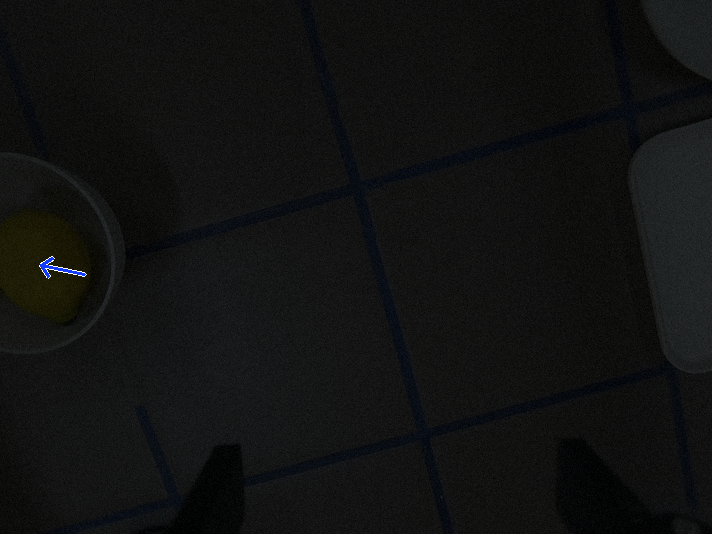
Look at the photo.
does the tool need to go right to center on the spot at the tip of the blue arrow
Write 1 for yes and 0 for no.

0

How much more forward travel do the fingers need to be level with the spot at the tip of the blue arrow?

235 millimetres

